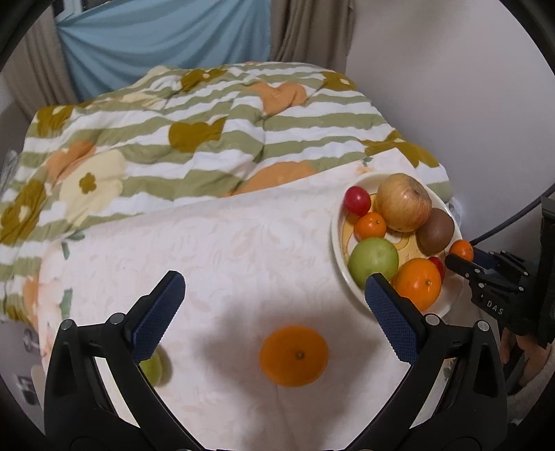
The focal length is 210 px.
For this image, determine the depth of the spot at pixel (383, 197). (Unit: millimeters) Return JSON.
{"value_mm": 220}
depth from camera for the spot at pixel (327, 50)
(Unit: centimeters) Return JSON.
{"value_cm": 101.1}
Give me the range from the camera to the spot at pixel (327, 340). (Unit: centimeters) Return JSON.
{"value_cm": 18.2}
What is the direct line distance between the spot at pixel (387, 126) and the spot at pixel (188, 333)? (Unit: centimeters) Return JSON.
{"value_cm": 78.8}
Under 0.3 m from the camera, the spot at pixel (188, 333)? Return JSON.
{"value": true}
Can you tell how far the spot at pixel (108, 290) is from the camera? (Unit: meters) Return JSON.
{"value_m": 0.186}
